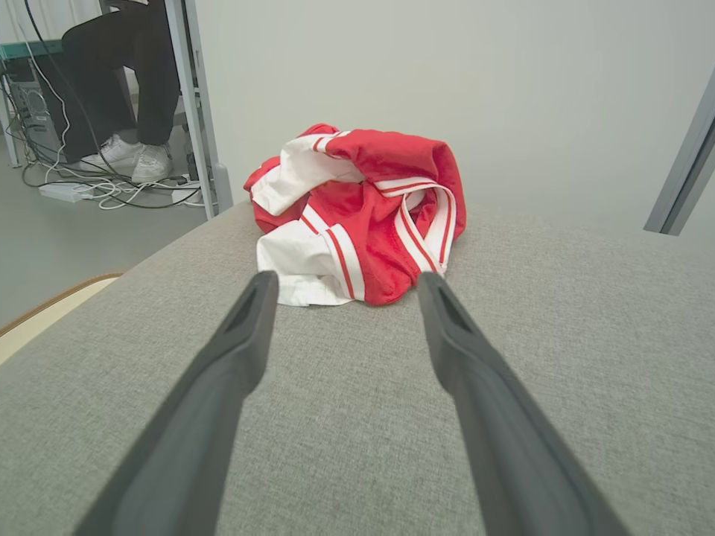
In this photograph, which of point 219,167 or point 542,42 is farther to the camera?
point 219,167

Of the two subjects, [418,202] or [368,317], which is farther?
[418,202]

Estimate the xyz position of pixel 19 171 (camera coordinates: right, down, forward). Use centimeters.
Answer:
(-181.0, -51.6, 187.1)

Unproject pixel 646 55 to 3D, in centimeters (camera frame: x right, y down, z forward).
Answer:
(46.0, -33.8, 54.5)

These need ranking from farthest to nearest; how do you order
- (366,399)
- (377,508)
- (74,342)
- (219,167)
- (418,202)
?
(219,167) > (418,202) > (74,342) > (366,399) > (377,508)

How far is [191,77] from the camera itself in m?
0.904

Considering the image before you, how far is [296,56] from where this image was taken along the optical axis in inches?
29.86

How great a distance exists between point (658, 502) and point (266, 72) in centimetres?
91.2

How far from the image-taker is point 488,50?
0.625m

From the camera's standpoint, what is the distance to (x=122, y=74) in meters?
1.552

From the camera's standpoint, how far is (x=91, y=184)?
5.273 ft

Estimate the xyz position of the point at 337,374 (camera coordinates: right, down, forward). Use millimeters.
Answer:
(-12, 67, 230)

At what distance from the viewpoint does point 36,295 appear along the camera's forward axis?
3.507 ft

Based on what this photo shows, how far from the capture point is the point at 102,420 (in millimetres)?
208

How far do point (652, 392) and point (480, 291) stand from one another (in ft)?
0.413

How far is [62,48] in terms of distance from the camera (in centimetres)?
143.2

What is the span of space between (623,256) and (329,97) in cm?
64.7

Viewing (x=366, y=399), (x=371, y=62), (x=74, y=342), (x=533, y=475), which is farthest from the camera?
(x=371, y=62)

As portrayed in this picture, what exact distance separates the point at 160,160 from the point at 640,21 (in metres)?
1.620

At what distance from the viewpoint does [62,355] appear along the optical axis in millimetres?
248

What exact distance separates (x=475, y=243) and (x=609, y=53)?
0.479 metres

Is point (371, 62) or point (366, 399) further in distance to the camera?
point (371, 62)
